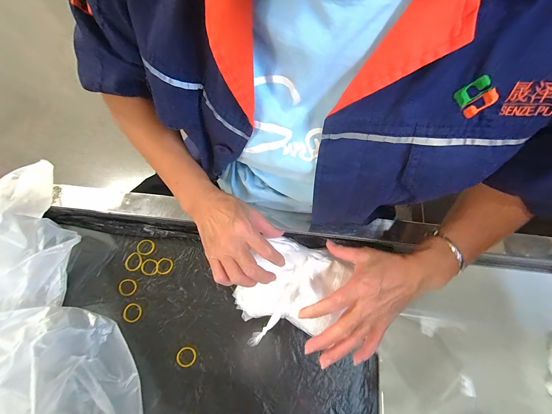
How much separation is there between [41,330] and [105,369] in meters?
0.096

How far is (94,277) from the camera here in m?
0.384

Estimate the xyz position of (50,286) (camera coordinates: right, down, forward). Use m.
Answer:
(-0.329, 0.116, 0.357)

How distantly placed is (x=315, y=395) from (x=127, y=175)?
1.218 metres

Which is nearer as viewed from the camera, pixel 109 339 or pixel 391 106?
pixel 391 106

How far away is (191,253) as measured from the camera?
40.0 centimetres

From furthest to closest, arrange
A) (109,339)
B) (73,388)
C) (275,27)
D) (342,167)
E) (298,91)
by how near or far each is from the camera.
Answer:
(109,339), (73,388), (342,167), (298,91), (275,27)

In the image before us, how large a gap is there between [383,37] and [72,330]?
0.448 m

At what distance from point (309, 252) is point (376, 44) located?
0.259 meters

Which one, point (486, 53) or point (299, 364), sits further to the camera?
point (299, 364)

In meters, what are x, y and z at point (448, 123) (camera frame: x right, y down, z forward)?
(0.129, -0.062, 0.182)

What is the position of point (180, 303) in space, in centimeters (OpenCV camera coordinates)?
(-14.7, 14.9, 37.6)

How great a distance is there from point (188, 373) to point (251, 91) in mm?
369

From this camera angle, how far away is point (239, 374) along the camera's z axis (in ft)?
1.128

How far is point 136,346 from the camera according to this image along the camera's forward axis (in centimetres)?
35.2

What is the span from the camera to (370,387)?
0.340 m

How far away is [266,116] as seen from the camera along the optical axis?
8.58 inches

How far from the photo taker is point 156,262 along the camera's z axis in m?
0.389

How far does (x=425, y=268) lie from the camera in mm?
279

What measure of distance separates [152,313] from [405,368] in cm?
37.4

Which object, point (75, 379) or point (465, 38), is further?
point (75, 379)

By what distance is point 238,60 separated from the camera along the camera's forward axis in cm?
17.4

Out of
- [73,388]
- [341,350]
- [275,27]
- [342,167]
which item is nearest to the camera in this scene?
[275,27]
